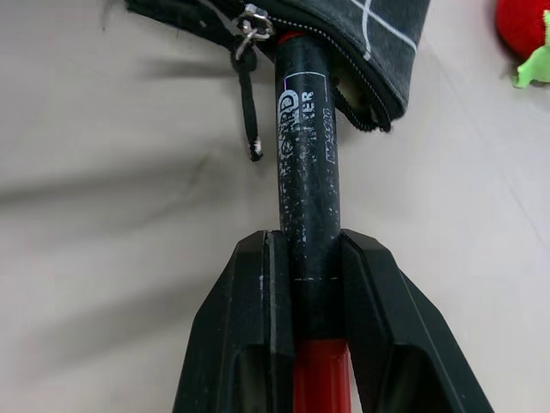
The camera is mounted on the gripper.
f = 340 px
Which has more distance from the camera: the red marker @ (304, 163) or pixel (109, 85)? Pixel (109, 85)
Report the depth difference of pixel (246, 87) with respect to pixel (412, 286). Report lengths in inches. Roughly 2.4 in
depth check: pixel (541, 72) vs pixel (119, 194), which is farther Pixel (541, 72)
